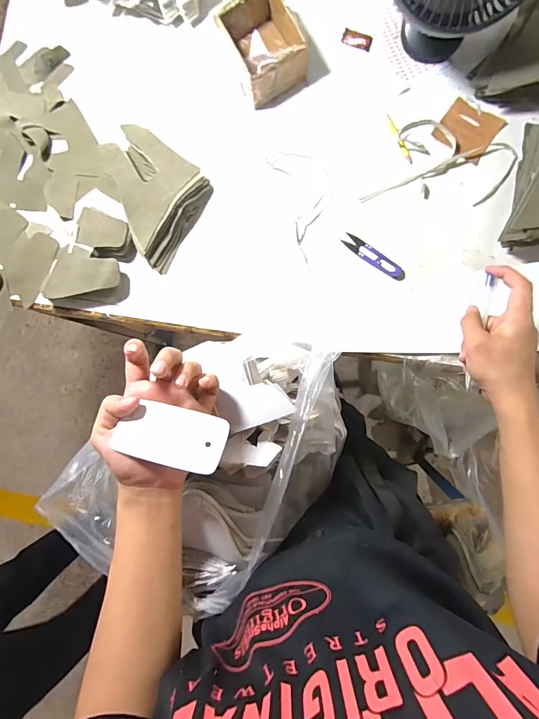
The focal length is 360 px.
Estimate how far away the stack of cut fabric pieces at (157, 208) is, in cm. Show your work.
Edges: (100, 146), (197, 221)
Real size ≈ 19.4 cm
Apparent size = √((197 − 100)² + (221 − 146)²) = 123 px
Depth = focal length × real size ÷ apparent size = 360 × 19.4 ÷ 123 = 56.8 cm
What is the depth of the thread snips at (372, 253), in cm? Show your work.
Edges: (341, 239), (403, 280)
Real size ≈ 11.2 cm
Apparent size = √((403 − 341)² + (280 − 239)²) = 74 px
Depth = focal length × real size ÷ apparent size = 360 × 11.2 ÷ 74 = 54.5 cm
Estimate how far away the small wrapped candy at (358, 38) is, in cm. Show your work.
Edges: (342, 35), (371, 44)
Real size ≈ 4.9 cm
Apparent size = √((371 − 342)² + (44 − 35)²) = 30 px
Depth = focal length × real size ÷ apparent size = 360 × 4.9 ÷ 30 = 58.8 cm
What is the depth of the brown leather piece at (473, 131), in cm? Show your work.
Edges: (488, 112), (458, 153)
Real size ≈ 7.8 cm
Apparent size = √((488 − 458)² + (153 − 112)²) = 51 px
Depth = focal length × real size ÷ apparent size = 360 × 7.8 ÷ 51 = 55.1 cm
